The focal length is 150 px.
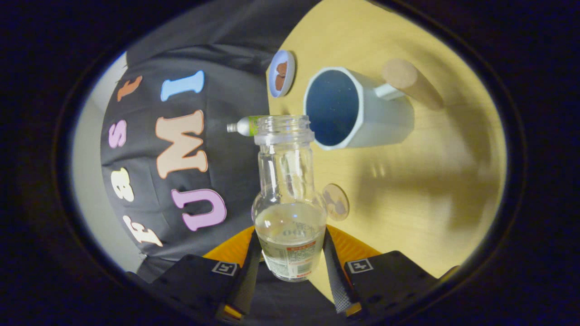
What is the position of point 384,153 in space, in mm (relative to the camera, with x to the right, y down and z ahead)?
(126, -25, 180)

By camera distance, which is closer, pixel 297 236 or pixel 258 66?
pixel 297 236

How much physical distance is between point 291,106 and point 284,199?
0.399 meters

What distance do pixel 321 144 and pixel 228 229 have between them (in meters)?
0.855

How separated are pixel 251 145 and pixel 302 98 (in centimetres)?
46.2

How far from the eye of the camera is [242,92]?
0.662m

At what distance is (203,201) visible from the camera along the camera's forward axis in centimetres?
67.5

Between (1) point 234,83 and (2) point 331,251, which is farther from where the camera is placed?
(1) point 234,83

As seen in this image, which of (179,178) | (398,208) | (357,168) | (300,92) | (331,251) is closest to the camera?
(331,251)

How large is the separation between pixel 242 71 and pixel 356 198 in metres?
0.898

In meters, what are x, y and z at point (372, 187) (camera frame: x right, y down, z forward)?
(0.121, 0.033, 0.205)

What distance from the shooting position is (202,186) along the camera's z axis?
66.7 cm

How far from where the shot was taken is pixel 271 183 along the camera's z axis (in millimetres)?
98

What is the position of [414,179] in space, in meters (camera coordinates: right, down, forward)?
(0.152, 0.015, 0.142)

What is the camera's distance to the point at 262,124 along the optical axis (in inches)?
3.56

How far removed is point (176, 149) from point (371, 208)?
0.855 meters

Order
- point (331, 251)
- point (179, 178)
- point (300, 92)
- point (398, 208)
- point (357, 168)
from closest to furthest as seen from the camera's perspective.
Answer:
1. point (331, 251)
2. point (398, 208)
3. point (357, 168)
4. point (300, 92)
5. point (179, 178)

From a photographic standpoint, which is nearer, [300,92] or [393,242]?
[393,242]

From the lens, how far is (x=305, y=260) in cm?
10.4

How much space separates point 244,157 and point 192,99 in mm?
491

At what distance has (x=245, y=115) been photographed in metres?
0.697

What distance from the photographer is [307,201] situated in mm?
102

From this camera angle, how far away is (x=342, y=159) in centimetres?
26.0
